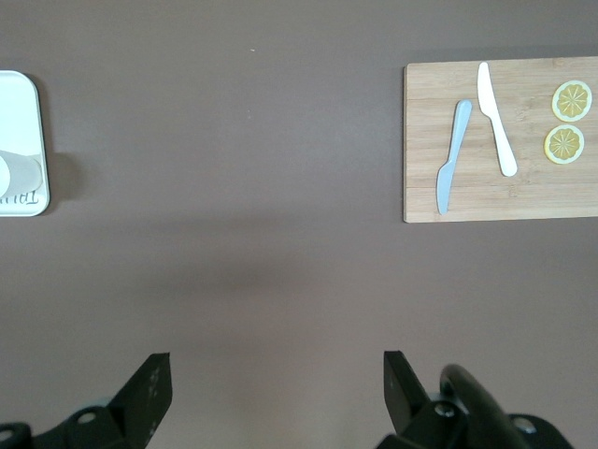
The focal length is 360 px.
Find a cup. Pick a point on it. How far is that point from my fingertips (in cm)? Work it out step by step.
Where the fingertips would meet: pixel (277, 357), depth ≈ 16.4 cm
Cup: pixel (20, 170), depth ≈ 52.7 cm
Ahead = object depth − fingertip depth = 52.7 − 16.4 = 36.3 cm
Right of the fingertips ≈ -40.3 cm
Down from the fingertips ≈ -14.1 cm
Distance = √(ahead² + right² + down²) = √(36.3² + (-40.3)² + (-14.1)²) = 56.0 cm
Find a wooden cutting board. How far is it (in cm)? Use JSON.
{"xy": [547, 189], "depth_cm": 56.7}
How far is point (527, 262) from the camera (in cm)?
59.0
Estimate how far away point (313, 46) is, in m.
0.544
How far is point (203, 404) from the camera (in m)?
0.630
